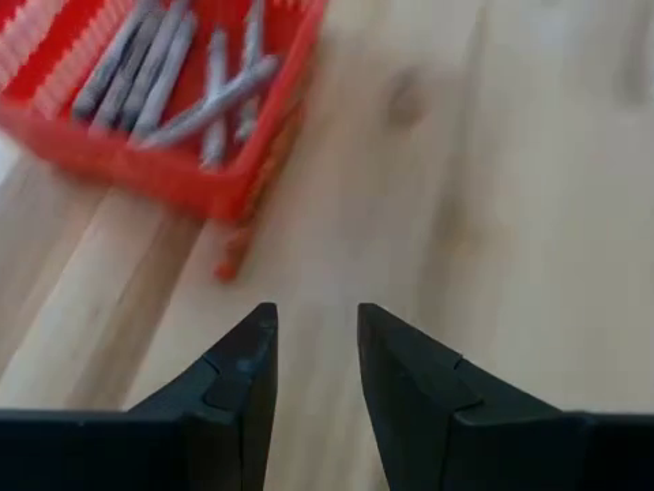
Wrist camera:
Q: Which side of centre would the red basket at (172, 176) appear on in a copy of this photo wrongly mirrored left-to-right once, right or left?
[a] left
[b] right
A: b
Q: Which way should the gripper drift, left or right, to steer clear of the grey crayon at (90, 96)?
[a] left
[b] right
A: b
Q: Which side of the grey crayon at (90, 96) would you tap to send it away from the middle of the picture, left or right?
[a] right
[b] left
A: a
